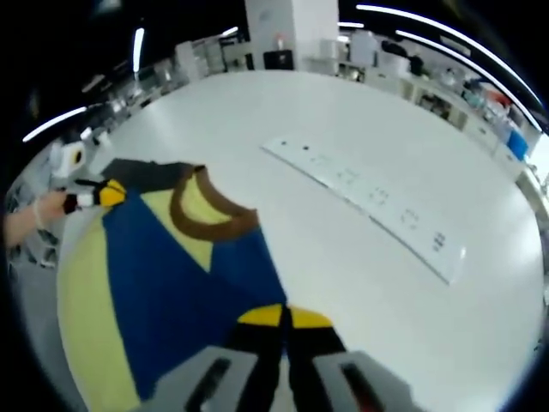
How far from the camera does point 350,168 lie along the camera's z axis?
8.22 inches

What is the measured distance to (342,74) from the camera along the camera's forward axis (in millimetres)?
2080

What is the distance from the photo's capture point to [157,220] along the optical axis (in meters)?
0.183

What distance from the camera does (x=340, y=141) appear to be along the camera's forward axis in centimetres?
24.8

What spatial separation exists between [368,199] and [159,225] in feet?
0.788

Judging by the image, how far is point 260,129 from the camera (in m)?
0.290

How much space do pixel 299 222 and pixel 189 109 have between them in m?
0.598

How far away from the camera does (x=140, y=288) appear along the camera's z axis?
133 millimetres

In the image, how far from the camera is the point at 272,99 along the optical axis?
39.4cm

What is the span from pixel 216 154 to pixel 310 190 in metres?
0.163

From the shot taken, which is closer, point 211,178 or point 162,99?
point 211,178

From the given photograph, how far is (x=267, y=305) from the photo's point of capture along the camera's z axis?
0.126 meters

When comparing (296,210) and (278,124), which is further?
(278,124)

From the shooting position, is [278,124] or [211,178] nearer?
[211,178]

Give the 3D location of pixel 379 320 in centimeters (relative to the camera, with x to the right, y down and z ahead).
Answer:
(7.7, 7.7, 11.2)

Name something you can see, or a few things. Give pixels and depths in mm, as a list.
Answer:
- long white strip [369, 202]: 177 mm

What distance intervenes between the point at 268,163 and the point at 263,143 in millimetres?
55

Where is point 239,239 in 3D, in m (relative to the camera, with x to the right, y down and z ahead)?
(-0.039, 0.015, 0.159)
